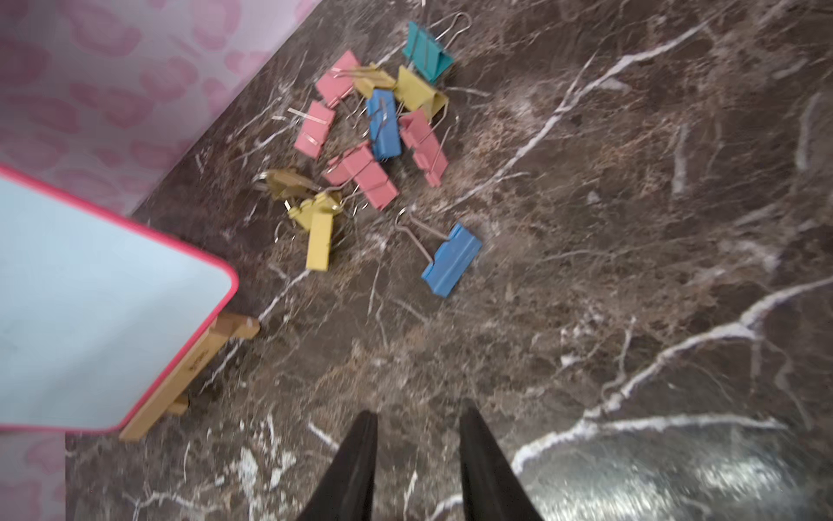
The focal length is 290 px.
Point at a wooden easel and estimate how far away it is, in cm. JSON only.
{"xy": [232, 326], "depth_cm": 31.4}
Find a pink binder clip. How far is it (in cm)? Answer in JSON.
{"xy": [334, 85], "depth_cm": 31.2}
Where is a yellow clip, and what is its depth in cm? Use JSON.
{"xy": [414, 93], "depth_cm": 26.3}
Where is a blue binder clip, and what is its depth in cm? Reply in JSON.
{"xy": [461, 246], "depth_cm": 22.9}
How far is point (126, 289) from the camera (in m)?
0.255
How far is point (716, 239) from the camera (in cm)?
17.2
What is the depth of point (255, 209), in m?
0.363
